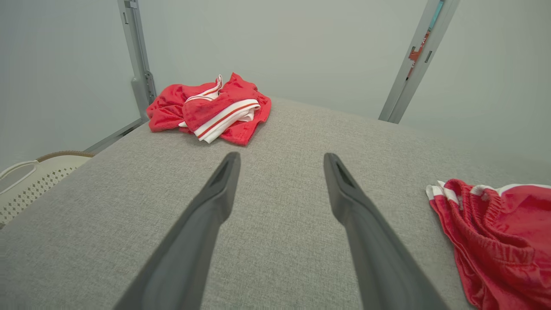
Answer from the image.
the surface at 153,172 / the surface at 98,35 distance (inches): 26
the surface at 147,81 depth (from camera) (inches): 35
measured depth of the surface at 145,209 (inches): 9
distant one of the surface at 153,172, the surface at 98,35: surface at 98,35
